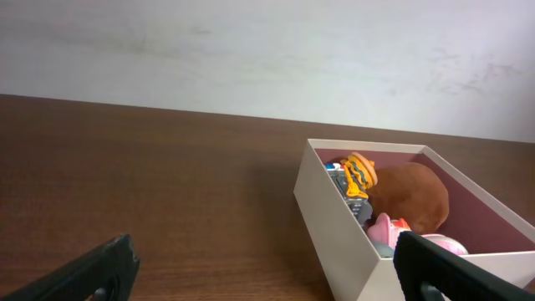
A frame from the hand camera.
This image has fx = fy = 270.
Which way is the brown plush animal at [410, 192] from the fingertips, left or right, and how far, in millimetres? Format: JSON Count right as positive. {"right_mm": 175}
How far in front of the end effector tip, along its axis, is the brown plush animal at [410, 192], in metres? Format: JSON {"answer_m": 0.21}
